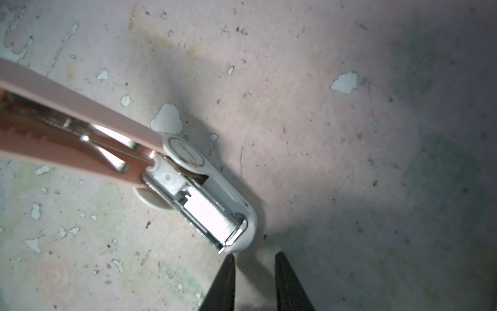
What lateral and vertical jog brings the TCP onto the line toward the staples at pixel (208,212) (millimeters)? Number only. Use signs: + is right and down.
=> [-21, -27]
Measured only along the gripper's pointing direction, how far away from the fingertips is the staples at pixel (208,212) (millimeters)? Number only.
=> 7
